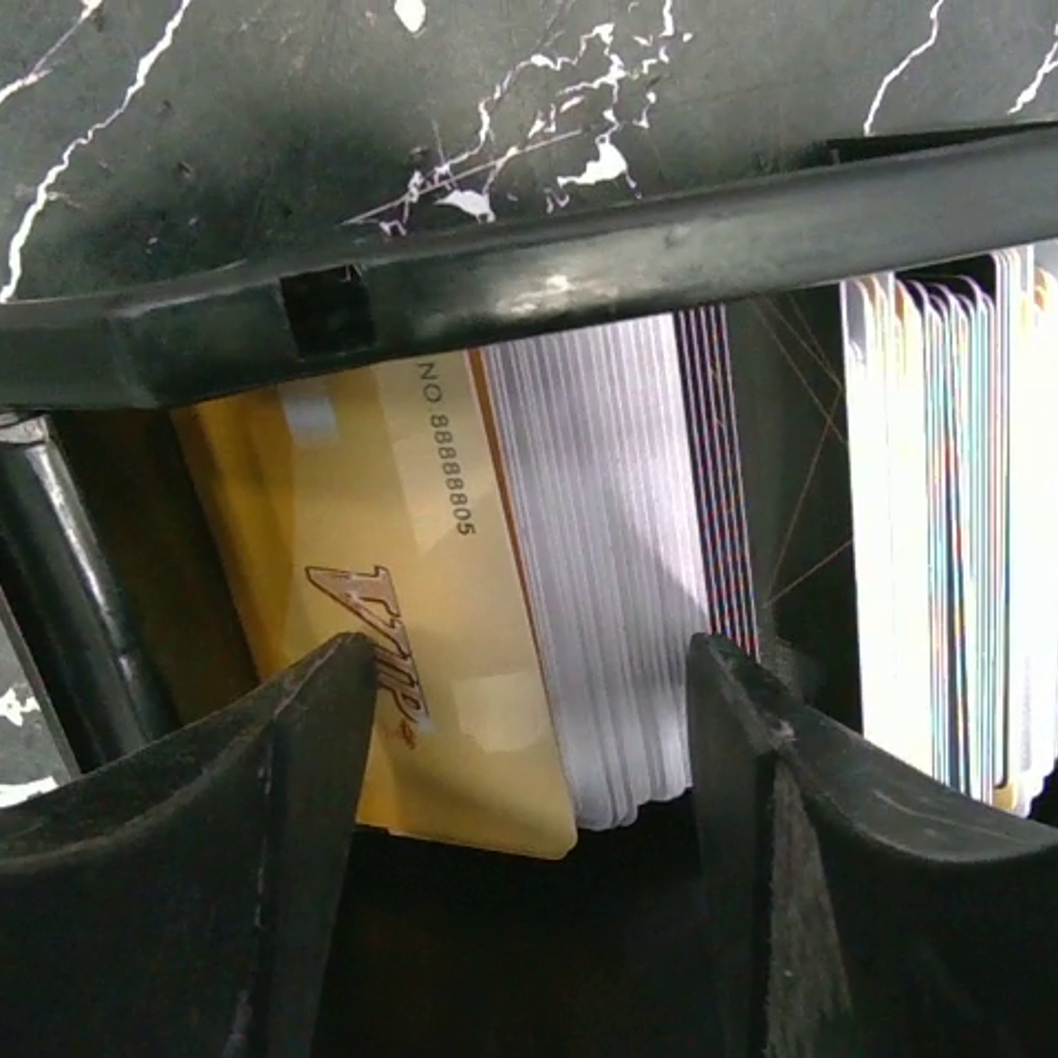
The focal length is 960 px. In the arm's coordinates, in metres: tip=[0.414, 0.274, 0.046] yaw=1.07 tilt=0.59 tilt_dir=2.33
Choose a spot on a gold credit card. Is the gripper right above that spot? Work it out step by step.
Gold credit card: at (342, 461)
Spot straight below the gripper: (524, 651)
Offset right in the image ≈ -0.025 m
Offset up in the image ≈ 0.033 m
Image right, in the arm's axes = (cos(yaw), sin(yaw)) = (cos(1.07), sin(1.07)) = (0.480, 0.877)
Image up, in the arm's axes = (-sin(yaw), cos(yaw)) = (-0.877, 0.480)
Move = offset right · image right + offset up · image up = -0.025 · (0.480, 0.877) + 0.033 · (-0.877, 0.480) = (-0.041, -0.006) m
Goal = tip + move = (0.414, 0.274) + (-0.041, -0.006) = (0.373, 0.268) m
Distance to move = √((-0.041)² + (-0.006)²) = 0.041 m
Lined up (within 0.02 m)? 0.041 ≥ 0.02, so no
